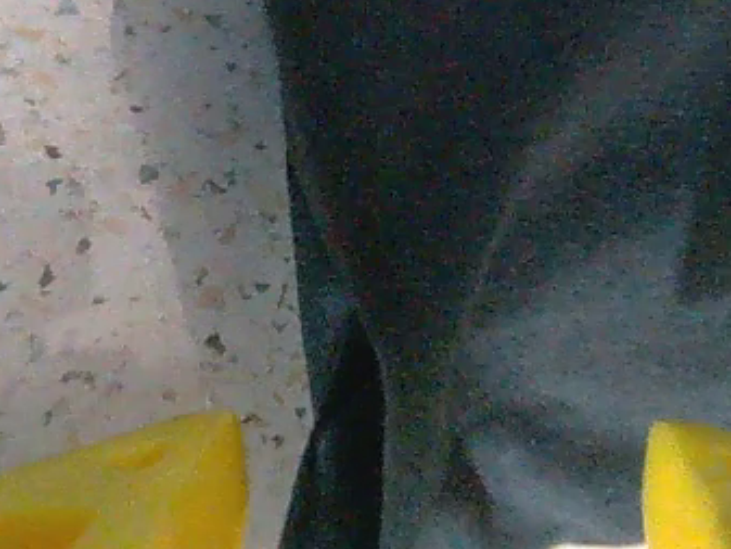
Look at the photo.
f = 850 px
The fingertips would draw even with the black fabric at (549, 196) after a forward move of 0.059 metres.
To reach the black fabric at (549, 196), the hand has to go right.
